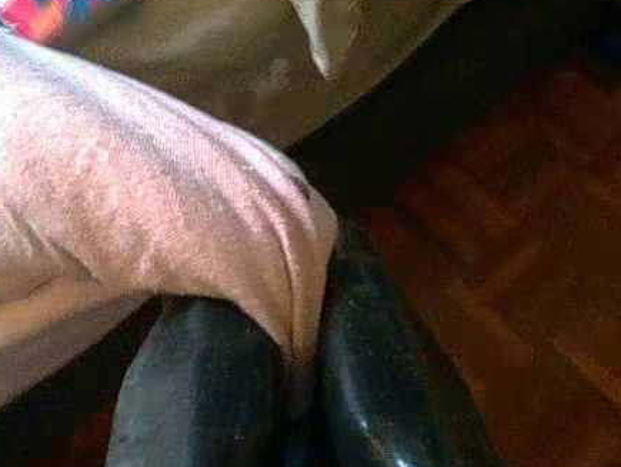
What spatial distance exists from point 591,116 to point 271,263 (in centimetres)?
97.3

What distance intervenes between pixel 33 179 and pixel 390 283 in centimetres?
4.4

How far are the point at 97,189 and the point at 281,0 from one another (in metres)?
0.417

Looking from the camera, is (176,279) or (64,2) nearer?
(176,279)

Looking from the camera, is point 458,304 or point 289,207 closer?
point 289,207

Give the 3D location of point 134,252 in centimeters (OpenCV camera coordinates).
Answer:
(-2.0, 0.2, 6.3)

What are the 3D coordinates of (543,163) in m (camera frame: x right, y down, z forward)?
(0.350, -0.107, 0.891)

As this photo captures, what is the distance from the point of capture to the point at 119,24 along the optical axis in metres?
0.398

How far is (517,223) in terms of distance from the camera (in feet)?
2.860

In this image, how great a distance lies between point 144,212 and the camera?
6.3cm

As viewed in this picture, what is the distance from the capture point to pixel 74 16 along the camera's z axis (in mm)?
384

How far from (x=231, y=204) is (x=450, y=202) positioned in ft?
2.759

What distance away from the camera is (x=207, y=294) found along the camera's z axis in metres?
0.063

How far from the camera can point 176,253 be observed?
0.063m

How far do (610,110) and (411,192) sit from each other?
1.115ft

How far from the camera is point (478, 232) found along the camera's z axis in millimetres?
869

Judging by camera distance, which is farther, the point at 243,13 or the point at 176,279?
the point at 243,13

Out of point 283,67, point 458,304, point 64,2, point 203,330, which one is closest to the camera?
point 203,330

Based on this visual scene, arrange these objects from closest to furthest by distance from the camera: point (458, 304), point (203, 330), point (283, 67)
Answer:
point (203, 330) → point (283, 67) → point (458, 304)

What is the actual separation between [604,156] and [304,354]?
0.954 metres

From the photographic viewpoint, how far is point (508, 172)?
0.887 m

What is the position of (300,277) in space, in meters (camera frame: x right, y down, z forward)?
(-0.001, 0.005, 0.065)

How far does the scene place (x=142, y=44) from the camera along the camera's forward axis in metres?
0.401
